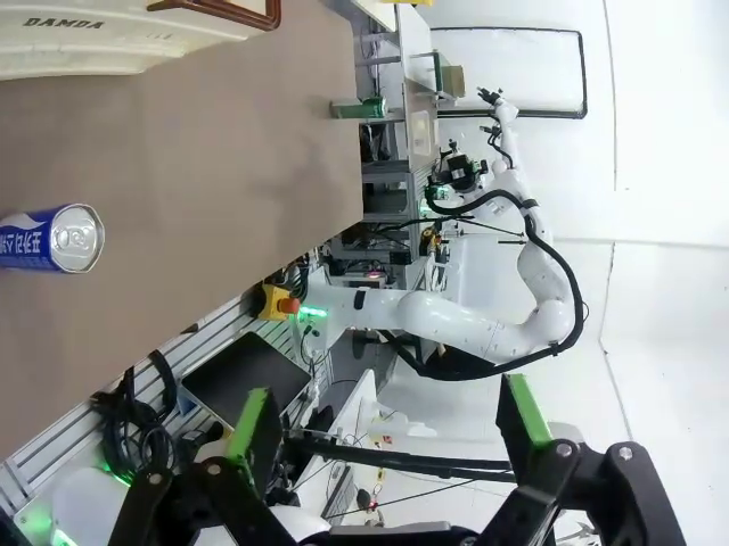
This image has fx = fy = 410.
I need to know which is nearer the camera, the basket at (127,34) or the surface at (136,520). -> Should be the surface at (136,520).
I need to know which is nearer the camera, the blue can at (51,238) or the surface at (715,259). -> Should be the blue can at (51,238).
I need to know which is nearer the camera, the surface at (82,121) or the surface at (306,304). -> Should be the surface at (82,121).
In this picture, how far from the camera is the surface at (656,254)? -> Around 394.7 cm.
